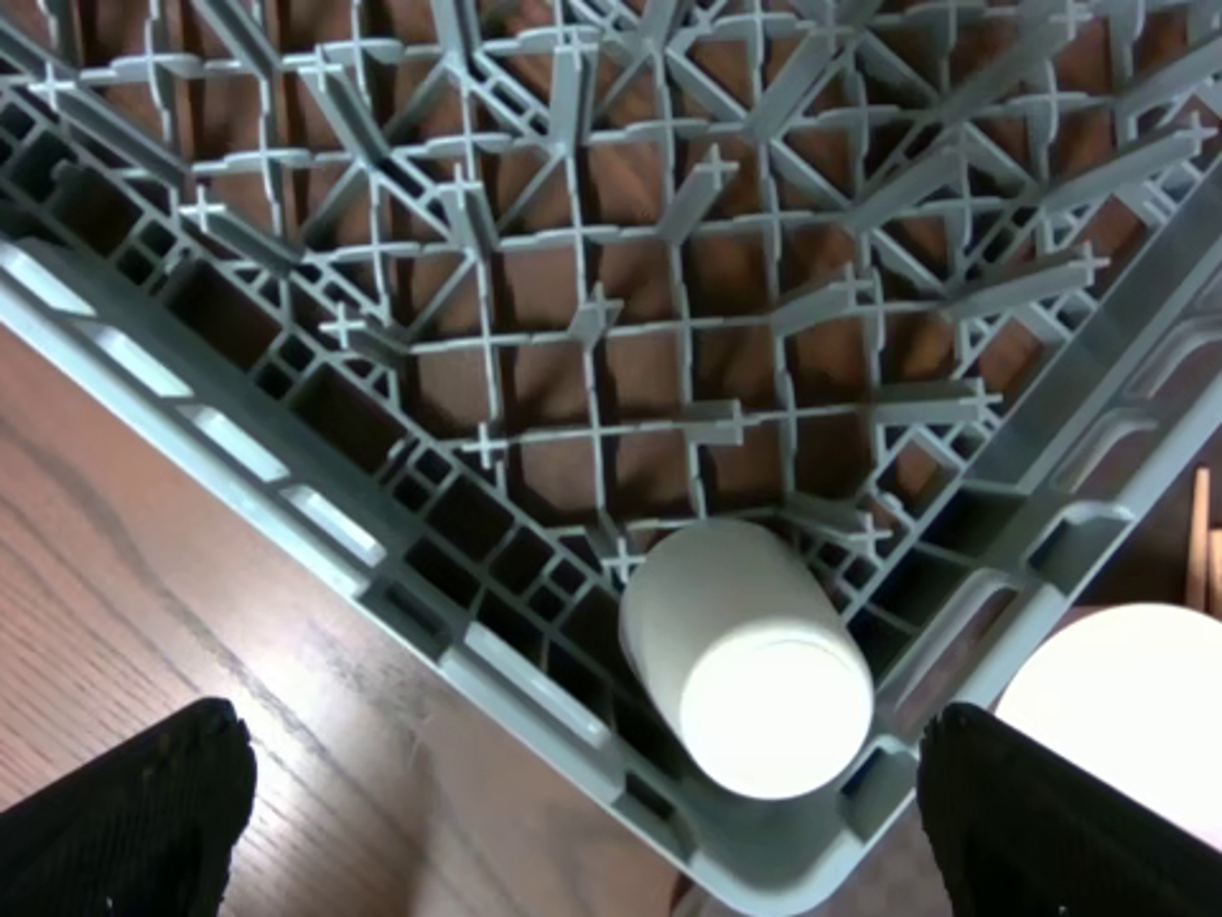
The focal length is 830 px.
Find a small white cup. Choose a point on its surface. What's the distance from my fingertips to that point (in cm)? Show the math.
Where the fingertips would meet: at (568, 753), depth ≈ 9.5 cm
Small white cup: at (742, 650), depth ≈ 23.4 cm
Ahead = object depth − fingertip depth = 23.4 − 9.5 = 13.9 cm
Right of the fingertips ≈ 4.8 cm
Down from the fingertips ≈ 2.0 cm
Total distance = √(ahead² + right² + down²) = √(13.9² + 4.8² + 2.0²) = 14.8 cm
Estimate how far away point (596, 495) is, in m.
0.328
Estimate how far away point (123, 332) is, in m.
0.261
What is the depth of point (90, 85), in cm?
30.7
